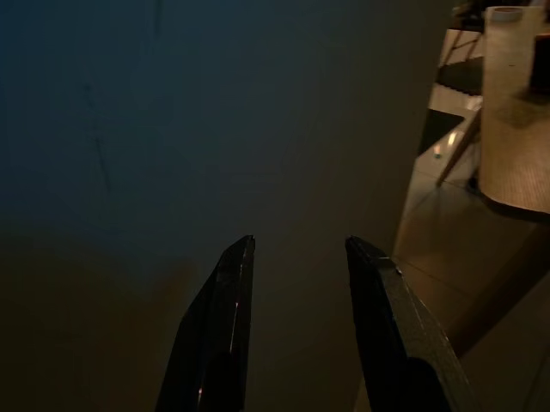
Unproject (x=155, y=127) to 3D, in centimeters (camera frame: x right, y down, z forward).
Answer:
(-4.9, -3.1, 14.1)

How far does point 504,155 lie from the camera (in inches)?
18.02

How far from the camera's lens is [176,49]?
13.6 cm

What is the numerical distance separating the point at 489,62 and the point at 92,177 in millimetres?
823

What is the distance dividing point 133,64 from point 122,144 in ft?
0.097

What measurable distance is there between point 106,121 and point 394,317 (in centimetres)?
11.5

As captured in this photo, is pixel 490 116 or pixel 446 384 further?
pixel 490 116

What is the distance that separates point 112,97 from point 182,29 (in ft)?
0.126

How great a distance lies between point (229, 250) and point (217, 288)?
18 mm

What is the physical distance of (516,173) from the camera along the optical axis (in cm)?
42.6

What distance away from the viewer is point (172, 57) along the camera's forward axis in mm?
136

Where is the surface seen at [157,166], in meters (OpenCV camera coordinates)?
(-0.051, -0.016, 0.148)

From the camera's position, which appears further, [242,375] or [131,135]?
[131,135]

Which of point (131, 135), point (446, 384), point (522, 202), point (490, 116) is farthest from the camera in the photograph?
point (490, 116)

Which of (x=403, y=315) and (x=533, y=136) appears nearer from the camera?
(x=403, y=315)

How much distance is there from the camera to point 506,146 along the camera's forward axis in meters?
0.476

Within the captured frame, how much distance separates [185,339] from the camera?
0.239ft

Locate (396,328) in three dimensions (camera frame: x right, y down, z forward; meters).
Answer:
(0.024, 0.025, 0.070)

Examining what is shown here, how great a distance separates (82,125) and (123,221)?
0.043 meters

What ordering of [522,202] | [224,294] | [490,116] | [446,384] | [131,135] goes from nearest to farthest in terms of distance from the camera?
[446,384]
[224,294]
[131,135]
[522,202]
[490,116]

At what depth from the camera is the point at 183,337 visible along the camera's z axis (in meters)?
0.073

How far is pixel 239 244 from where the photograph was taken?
102mm

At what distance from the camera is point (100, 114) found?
12.4 cm
